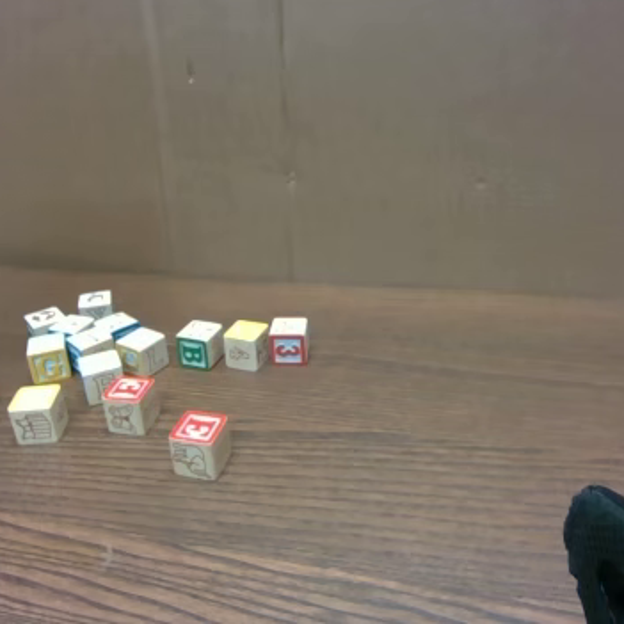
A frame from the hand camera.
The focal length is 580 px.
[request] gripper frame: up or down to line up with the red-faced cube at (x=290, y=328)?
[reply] Down.
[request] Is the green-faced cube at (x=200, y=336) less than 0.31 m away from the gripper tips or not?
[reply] No.
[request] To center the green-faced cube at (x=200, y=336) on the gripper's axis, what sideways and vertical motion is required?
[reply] 0.080 m left and 0.157 m down.
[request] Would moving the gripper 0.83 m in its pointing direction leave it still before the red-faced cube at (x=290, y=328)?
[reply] No.
